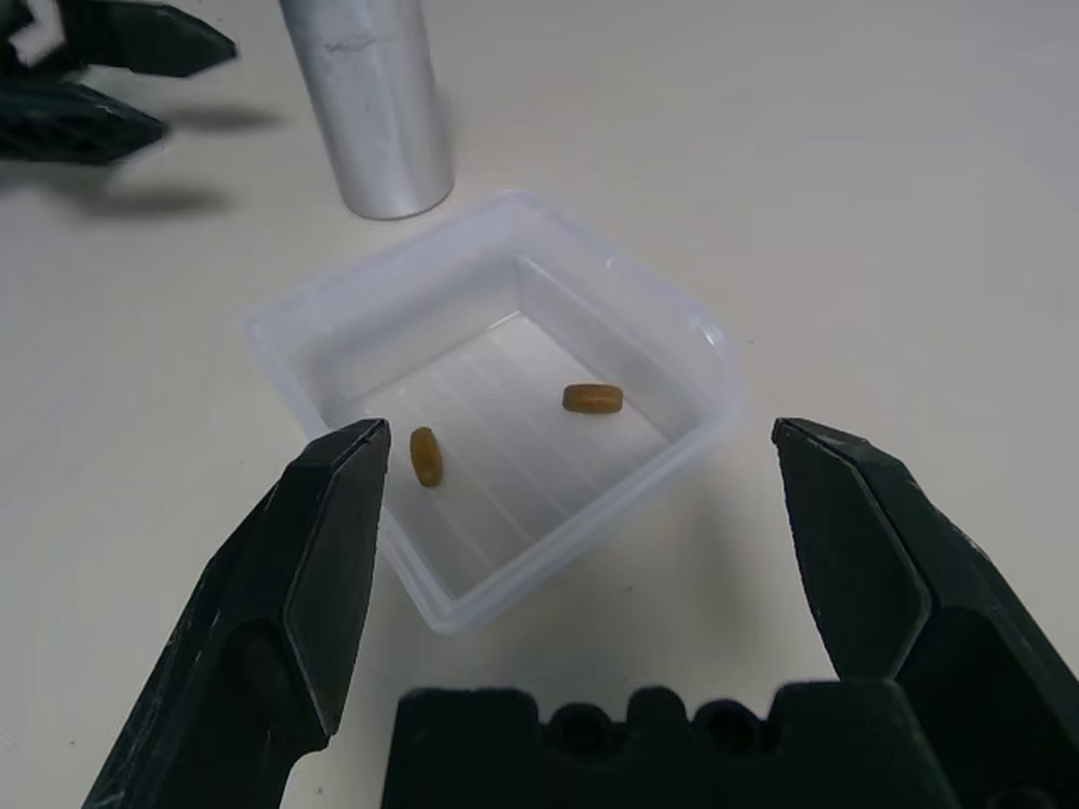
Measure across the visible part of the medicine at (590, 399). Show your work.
Real size ≈ 1.9 cm
Endpoints: (563, 399), (624, 399)
Apparent size = 624 - 563 = 61 px
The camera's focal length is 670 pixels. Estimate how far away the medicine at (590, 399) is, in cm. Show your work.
Depth = focal length * real size / apparent size = 670 * 1.9 / 61 = 20.9 cm
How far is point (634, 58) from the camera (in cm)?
40.6
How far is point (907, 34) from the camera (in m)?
0.388
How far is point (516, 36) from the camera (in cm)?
45.2
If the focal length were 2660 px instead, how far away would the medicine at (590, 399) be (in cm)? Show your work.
Depth = focal length * real size / apparent size = 2660 * 1.9 / 61 = 82.9 cm
